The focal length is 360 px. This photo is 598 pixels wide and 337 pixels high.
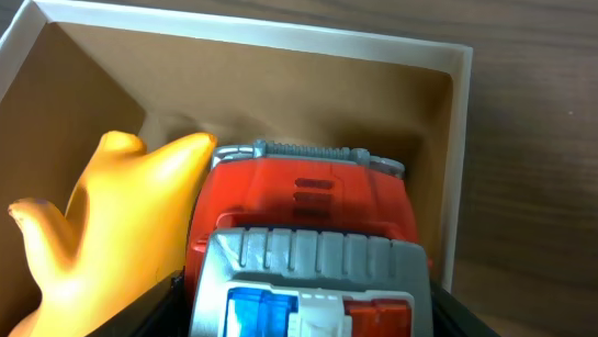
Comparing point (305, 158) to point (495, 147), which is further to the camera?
point (495, 147)

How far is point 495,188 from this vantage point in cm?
20.3

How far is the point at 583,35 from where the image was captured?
0.231 m

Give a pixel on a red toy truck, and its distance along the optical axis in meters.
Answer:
[301, 213], 0.078 meters

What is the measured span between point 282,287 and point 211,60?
127mm

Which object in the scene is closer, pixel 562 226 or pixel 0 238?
pixel 0 238

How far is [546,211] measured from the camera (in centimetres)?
19.5

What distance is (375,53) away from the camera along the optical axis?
13.2cm

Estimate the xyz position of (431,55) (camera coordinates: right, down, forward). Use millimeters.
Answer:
(47, -40, 125)

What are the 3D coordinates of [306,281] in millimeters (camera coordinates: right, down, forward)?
(1, 21, 66)

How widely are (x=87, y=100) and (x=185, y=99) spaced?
5.1 centimetres

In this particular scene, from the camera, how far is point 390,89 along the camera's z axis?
14.5 centimetres

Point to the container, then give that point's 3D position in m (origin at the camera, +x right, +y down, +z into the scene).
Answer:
(246, 30), at (-0.021, -0.055, 0.142)

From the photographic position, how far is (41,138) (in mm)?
169

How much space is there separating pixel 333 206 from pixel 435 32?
0.699 feet

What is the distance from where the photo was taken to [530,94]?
220 mm

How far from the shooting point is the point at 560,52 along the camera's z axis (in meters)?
0.228

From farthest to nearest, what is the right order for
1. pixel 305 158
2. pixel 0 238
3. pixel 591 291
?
pixel 591 291, pixel 0 238, pixel 305 158

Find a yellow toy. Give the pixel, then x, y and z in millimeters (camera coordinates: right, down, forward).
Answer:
(103, 228), at (-70, 22, 127)

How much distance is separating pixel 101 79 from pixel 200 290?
0.175m
